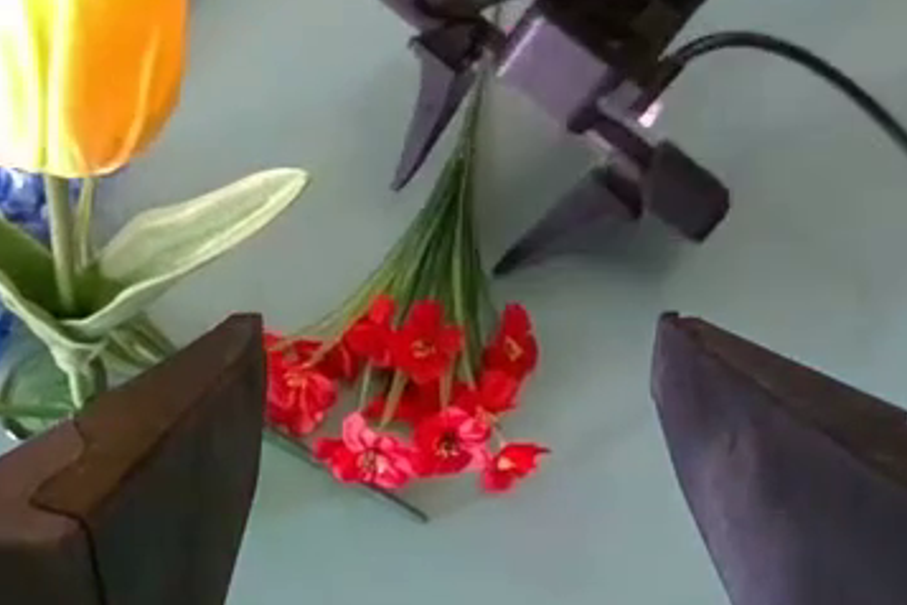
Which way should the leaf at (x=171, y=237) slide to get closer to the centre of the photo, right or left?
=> right
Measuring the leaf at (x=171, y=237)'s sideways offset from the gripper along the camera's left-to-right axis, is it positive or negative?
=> negative
